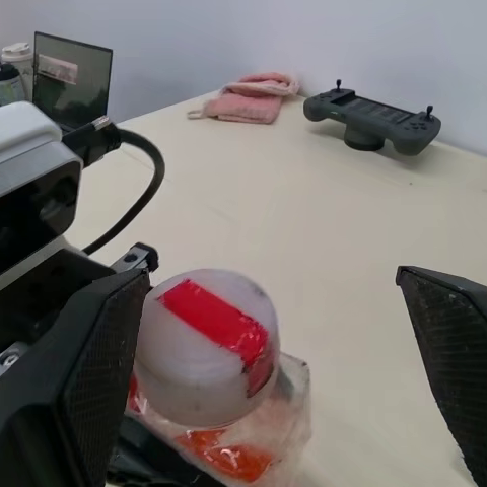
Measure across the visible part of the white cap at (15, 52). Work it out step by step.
True span ≈ 7.5 cm
Opposite edges: (2, 52), (31, 52)
Span in pixels = 31 − 2 = 29 px
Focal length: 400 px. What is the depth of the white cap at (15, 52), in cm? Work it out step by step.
Depth = focal length × true span ÷ span in pixels = 400 × 7.5 ÷ 29 = 103.4 cm
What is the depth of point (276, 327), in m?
0.110
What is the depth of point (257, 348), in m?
0.102
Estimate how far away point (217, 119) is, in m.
0.749
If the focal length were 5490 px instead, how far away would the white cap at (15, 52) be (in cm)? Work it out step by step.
Depth = focal length × true span ÷ span in pixels = 5490 × 7.5 ÷ 29 = 1419.8 cm
